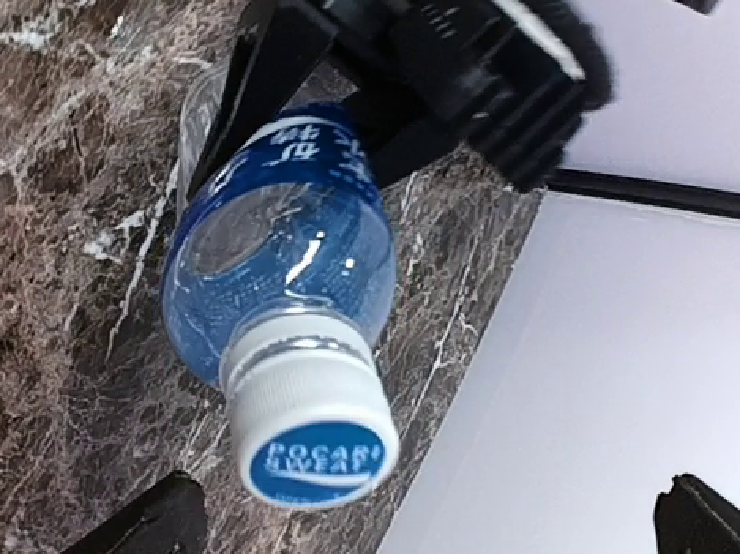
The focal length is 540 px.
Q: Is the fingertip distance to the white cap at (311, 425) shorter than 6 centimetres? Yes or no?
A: yes
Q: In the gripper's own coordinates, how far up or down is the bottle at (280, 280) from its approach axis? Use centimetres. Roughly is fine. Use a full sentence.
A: The up/down offset of the bottle at (280, 280) from the tool axis, in the end effector's frame, is 3 centimetres up.
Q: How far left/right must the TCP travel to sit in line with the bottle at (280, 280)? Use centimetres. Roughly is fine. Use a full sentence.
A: The lateral offset of the bottle at (280, 280) from the gripper fingertips is 3 centimetres left.
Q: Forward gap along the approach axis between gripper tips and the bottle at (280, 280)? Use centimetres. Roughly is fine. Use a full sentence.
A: The bottle at (280, 280) lies ahead of the gripper tips, along the gripper axis, by 3 centimetres.
